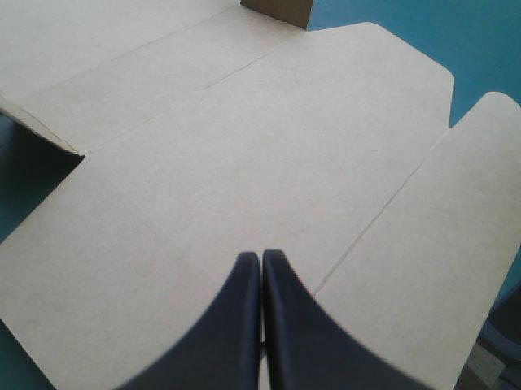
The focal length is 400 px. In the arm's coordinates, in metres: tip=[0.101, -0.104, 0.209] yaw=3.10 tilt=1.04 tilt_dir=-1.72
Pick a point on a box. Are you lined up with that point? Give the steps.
Box: pixel (245, 146)
Where the gripper would land if lowered vertically: (220, 384)
Gap right in the picture ≈ 0.015 m
Gap up in the picture ≈ 0.180 m
Picture right, in the arm's axes = (cos(yaw), sin(yaw)) = (cos(3.10), sin(3.10)) = (-0.999, 0.042)
Picture up, in the arm's axes = (-sin(yaw), cos(yaw)) = (-0.042, -0.999)
Move = gap right × picture right + gap up × picture up = 0.015 × (-0.999, 0.042) + 0.180 × (-0.042, -0.999) = (-0.023, -0.179) m
Target = tip + move = (0.101, -0.104) + (-0.023, -0.179) = (0.078, -0.283) m
Length of the move = √((-0.023)² + (-0.179)²) = 0.180 m
Lined up (within 0.02 m)? 0.180 ≥ 0.02, so no
